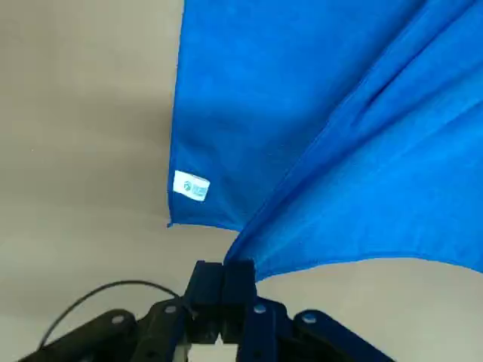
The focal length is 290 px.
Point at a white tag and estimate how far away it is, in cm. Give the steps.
Position in the image: (190, 186)
Edges: (174, 181), (207, 192)
Size in pixels = √((207 - 174)² + (192 - 181)²) = 35 px
Actual size ≈ 3.3 cm
Depth = focal length × actual size / size in pixels = 290 × 3.3 / 35 = 27.3 cm
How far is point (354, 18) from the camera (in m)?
0.226
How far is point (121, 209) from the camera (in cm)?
29.5
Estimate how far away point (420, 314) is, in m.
0.361
